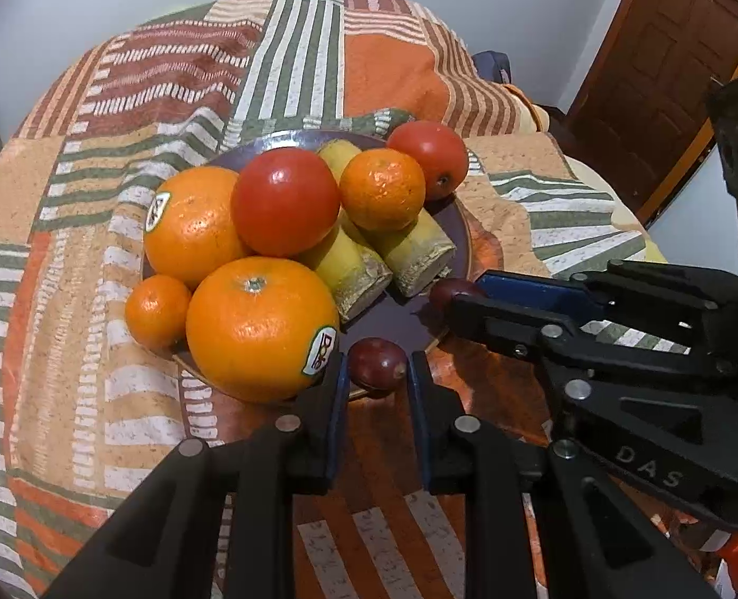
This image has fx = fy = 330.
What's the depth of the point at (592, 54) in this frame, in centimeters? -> about 115.7 cm
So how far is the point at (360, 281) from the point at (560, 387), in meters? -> about 0.091 m
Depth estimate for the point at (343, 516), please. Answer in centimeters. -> about 11.2 cm
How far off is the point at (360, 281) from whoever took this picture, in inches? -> about 5.5 in
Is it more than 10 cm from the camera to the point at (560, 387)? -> no
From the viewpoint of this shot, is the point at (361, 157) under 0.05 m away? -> no
